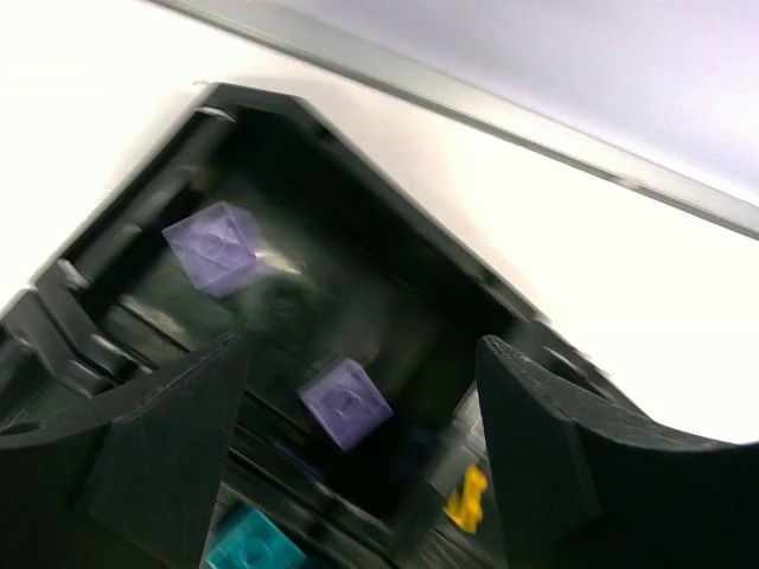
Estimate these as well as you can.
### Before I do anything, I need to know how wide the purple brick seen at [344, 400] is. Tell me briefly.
3 cm, roughly.

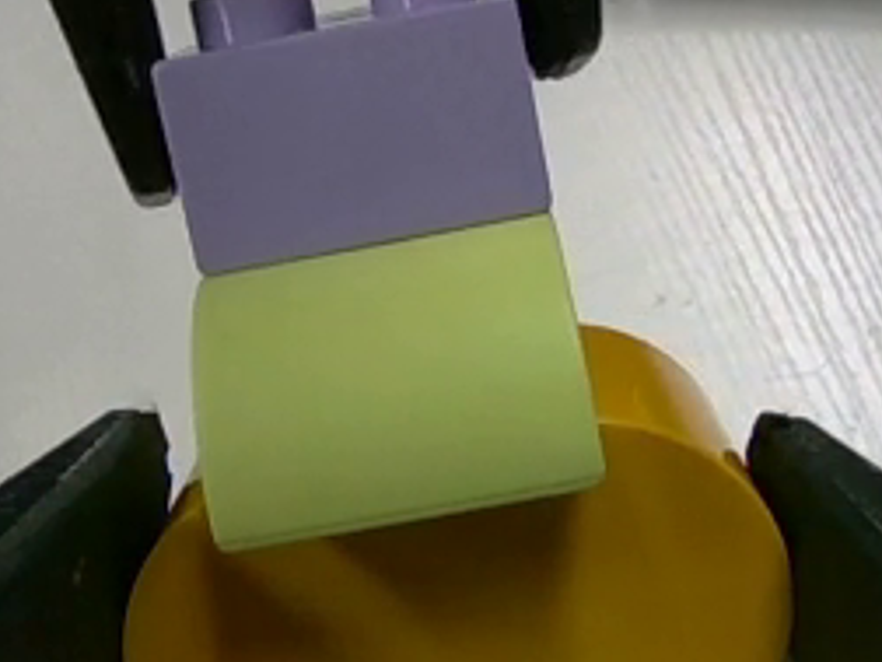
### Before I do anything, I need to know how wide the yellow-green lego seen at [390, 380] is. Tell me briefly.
3 cm, roughly.

